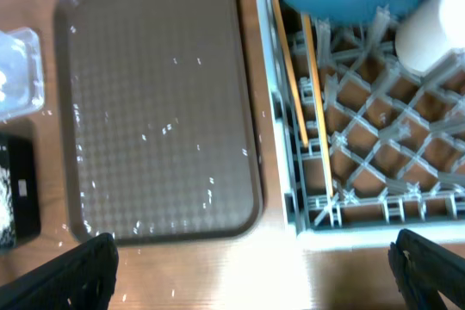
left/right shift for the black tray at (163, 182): left 124 millimetres
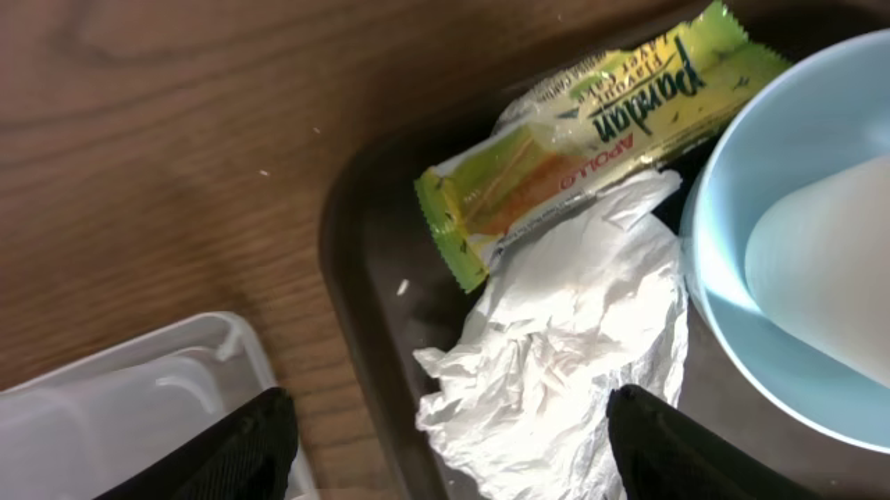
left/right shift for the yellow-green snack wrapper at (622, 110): right 67 millimetres
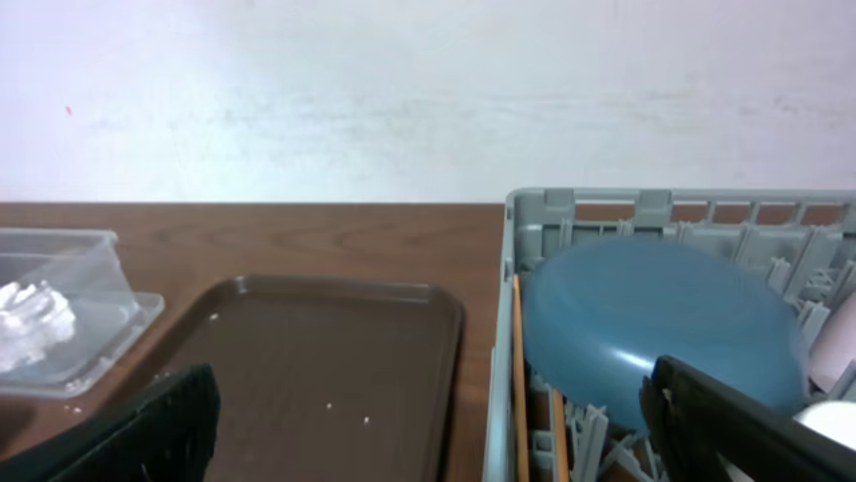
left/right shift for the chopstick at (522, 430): right 62 millimetres
